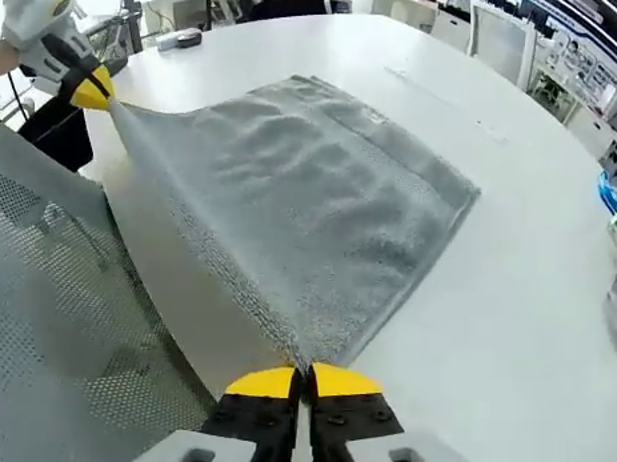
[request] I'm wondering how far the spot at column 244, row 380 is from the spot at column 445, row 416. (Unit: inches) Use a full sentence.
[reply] Taking depth into account, the spot at column 445, row 416 and the spot at column 244, row 380 are 7.3 inches apart.
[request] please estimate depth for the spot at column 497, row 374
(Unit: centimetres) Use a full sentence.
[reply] In camera coordinates, the spot at column 497, row 374 has a depth of 19.5 centimetres.
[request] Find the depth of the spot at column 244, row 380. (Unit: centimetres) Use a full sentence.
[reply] Along the camera's viewing axis, the spot at column 244, row 380 is 9.3 centimetres out.
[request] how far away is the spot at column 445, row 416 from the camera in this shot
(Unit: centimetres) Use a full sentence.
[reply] The distance between the lens and the spot at column 445, row 416 is 17.4 centimetres.
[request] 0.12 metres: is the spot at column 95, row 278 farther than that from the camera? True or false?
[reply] True.
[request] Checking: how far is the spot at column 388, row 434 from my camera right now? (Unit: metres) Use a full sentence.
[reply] From the viewpoint of this photo, the spot at column 388, row 434 is 0.060 metres away.
